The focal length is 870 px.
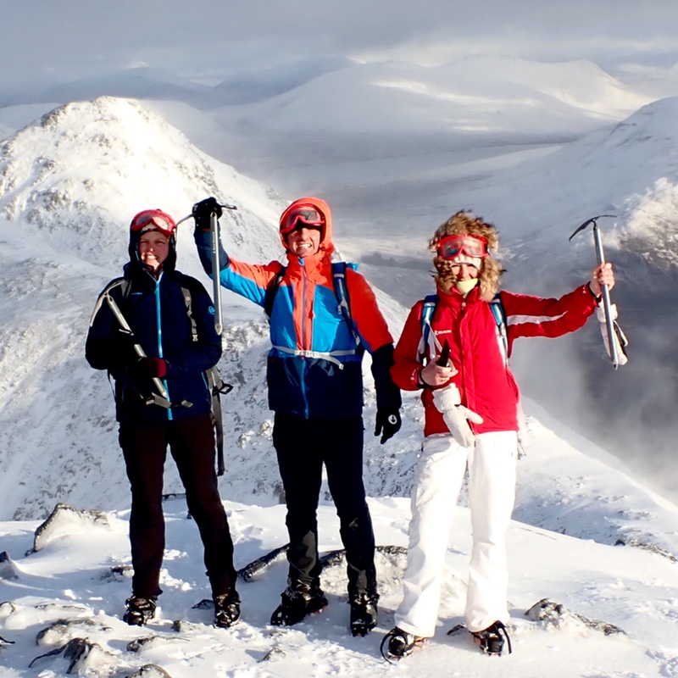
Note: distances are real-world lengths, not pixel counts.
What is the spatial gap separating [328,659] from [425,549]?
3.26 feet

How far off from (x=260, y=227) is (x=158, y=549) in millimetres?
74252

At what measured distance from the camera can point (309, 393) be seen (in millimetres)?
6453

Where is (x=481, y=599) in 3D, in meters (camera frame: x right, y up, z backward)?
(0.98, -1.79, -6.02)

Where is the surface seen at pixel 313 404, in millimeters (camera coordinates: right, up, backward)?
(-190, -484, -6441)

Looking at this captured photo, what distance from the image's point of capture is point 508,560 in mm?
8852

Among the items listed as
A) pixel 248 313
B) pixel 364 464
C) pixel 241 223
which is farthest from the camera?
pixel 241 223

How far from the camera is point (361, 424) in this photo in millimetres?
6664

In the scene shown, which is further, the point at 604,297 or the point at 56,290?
the point at 56,290

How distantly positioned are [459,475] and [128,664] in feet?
8.34

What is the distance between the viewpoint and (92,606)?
7047 millimetres

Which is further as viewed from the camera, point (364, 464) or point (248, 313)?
point (248, 313)

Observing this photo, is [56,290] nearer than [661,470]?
Yes

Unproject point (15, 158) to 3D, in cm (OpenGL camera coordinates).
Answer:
(-2543, 1416, -6881)

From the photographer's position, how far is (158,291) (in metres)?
6.53

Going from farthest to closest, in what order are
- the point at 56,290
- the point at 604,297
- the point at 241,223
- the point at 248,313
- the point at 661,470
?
1. the point at 241,223
2. the point at 661,470
3. the point at 56,290
4. the point at 248,313
5. the point at 604,297

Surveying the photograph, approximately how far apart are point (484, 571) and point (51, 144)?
231 ft

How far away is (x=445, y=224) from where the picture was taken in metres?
6.29

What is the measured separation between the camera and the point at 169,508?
11.2 metres

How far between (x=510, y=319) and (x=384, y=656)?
2.50 m

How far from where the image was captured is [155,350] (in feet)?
21.2

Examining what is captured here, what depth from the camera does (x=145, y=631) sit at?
6.39 m

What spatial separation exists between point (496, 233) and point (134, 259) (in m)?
2.71
